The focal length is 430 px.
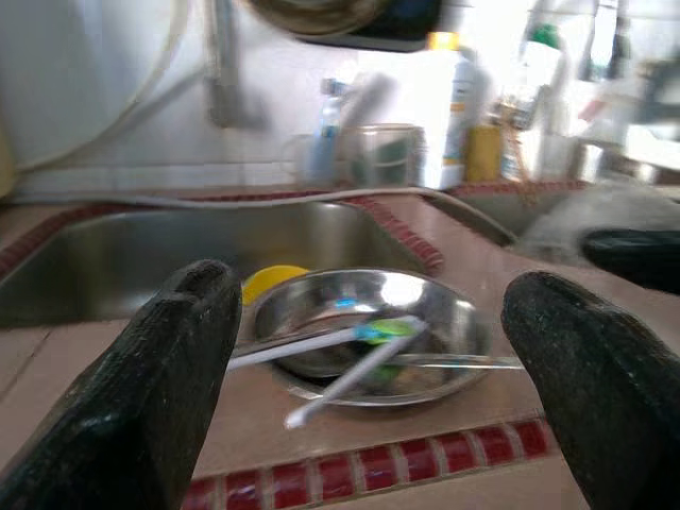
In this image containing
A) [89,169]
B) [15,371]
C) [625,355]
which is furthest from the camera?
[89,169]

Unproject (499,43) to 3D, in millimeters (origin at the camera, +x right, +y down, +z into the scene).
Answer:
(266, -352, 715)

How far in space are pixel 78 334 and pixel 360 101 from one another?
21.51 inches

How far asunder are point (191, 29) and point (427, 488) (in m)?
0.634

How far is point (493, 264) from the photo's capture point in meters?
0.406

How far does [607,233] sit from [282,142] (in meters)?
0.566

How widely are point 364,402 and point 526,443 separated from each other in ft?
0.286

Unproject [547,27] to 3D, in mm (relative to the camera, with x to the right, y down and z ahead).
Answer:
(332, -362, 683)

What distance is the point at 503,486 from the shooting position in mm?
209

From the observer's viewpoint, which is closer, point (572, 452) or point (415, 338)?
point (572, 452)

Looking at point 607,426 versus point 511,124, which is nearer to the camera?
point 607,426

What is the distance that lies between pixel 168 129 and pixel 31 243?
0.862ft

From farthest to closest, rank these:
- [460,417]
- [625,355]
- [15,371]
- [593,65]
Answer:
[593,65] > [15,371] > [460,417] > [625,355]

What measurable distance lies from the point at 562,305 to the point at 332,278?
23.9 centimetres

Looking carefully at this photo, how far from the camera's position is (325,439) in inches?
8.03

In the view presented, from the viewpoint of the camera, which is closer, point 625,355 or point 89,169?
point 625,355

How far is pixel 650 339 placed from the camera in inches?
2.69

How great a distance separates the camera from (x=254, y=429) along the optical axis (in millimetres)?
210

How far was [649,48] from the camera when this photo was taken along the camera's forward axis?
0.785m

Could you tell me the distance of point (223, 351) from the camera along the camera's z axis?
9.2 cm

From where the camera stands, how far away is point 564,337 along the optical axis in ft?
0.259

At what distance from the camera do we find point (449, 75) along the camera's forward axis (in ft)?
2.013

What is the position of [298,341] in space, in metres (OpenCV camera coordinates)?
(-0.023, 0.048, 0.230)
